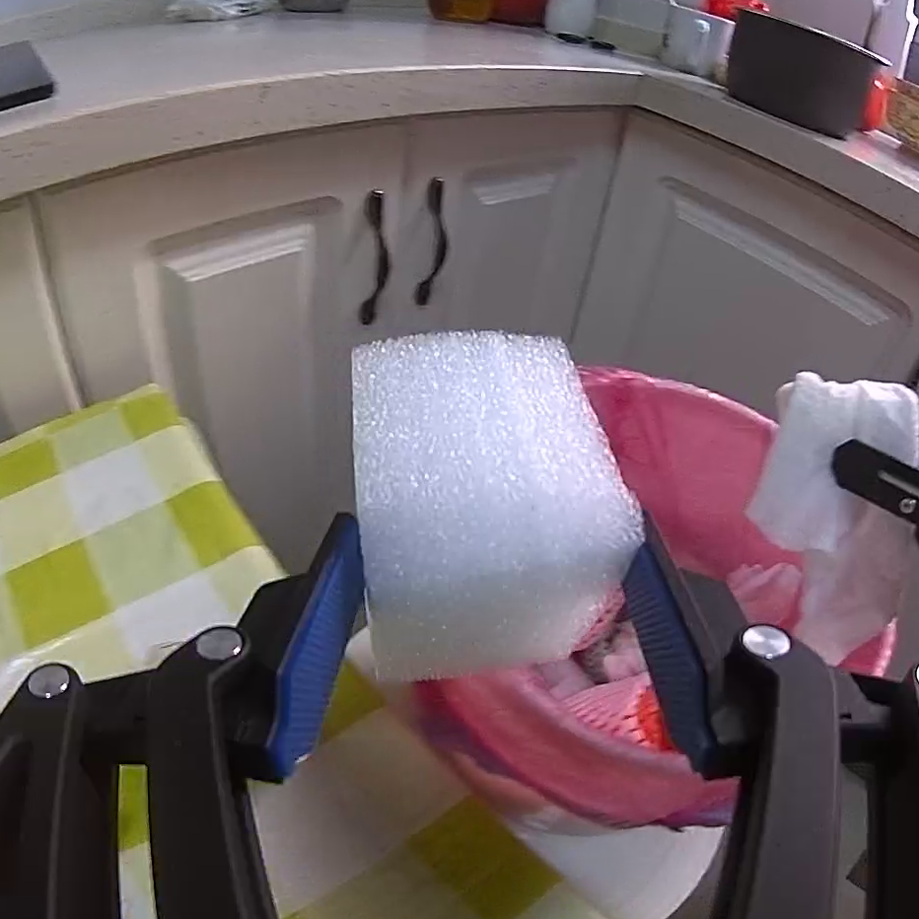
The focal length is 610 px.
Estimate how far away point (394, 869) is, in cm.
18.6
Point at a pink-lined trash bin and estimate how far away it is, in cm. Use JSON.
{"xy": [592, 754], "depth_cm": 18.6}
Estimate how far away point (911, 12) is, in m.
0.722
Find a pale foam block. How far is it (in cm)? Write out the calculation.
Pixel: (498, 514)
Endpoints: (358, 514), (624, 485)
Apparent size = sqrt((624 - 358)^2 + (514 - 485)^2) = 268 px
Actual size: about 5.1 cm
Depth = focal length * actual size / apparent size = 610 * 5.1 / 268 = 11.6 cm
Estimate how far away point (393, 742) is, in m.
0.234
